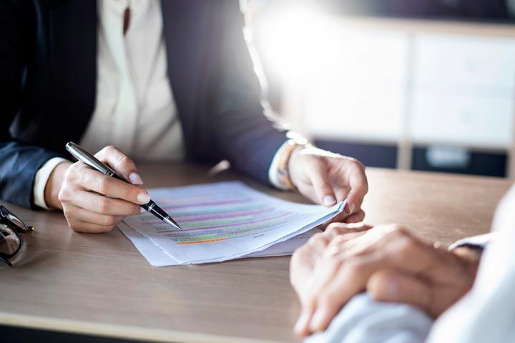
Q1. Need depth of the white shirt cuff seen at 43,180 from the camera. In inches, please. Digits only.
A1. 43.9

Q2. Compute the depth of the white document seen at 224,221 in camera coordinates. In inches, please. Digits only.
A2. 42.1

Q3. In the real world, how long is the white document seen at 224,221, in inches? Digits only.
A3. 9.9

